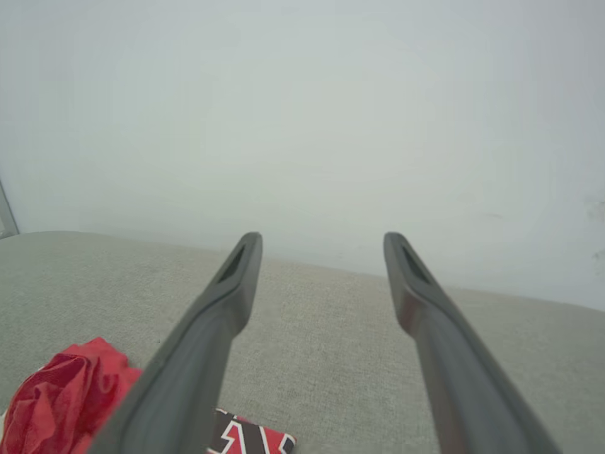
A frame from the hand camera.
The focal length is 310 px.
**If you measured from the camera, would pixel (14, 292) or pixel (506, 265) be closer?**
pixel (14, 292)

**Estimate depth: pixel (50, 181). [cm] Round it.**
approx. 86 centimeters

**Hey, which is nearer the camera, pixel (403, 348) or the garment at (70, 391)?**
the garment at (70, 391)

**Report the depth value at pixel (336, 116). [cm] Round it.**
approx. 56 centimeters

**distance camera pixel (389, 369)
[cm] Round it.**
approx. 29 centimeters

